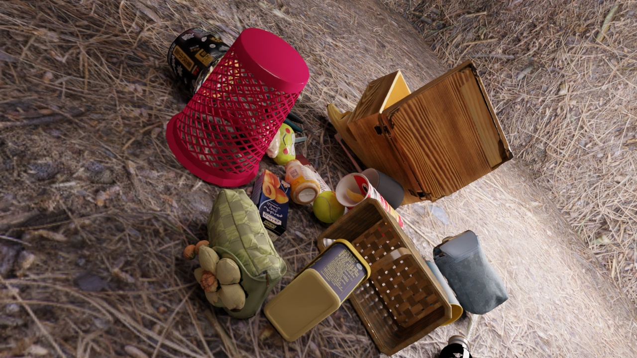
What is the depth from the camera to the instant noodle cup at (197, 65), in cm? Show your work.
Edge pixels: (218, 36), (182, 84)
Physical size parallel to the image plane ≈ 11.9 cm
Size in pixels = √((218 − 182)² + (84 − 36)²) = 60 px
Focal length ≈ 460 px
Distance from the camera = focal length × physical size ÷ size in pixels = 460 × 11.9 ÷ 60 = 91.2 cm
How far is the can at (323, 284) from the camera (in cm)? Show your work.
Edge pixels: (275, 329), (360, 254)
Physical size parallel to the image plane ≈ 16.8 cm
Size in pixels = √((360 − 275)² + (329 − 254)²) = 113 px
Distance from the camera = focal length × physical size ÷ size in pixels = 460 × 16.8 ÷ 113 = 68.4 cm
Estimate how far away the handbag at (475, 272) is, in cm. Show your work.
Edge pixels: (448, 237), (489, 311)
Physical size parallel to the image plane ≈ 20.3 cm
Size in pixels = √((489 − 448)² + (311 − 237)²) = 85 px
Distance from the camera = focal length × physical size ÷ size in pixels = 460 × 20.3 ÷ 85 = 109.9 cm
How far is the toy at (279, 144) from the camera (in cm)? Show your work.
Edge pixels: (293, 130), (274, 162)
Physical size parallel to the image plane ≈ 7.9 cm
Size in pixels = √((293 − 274)² + (162 − 130)²) = 37 px
Distance from the camera = focal length × physical size ÷ size in pixels = 460 × 7.9 ÷ 37 = 98.2 cm
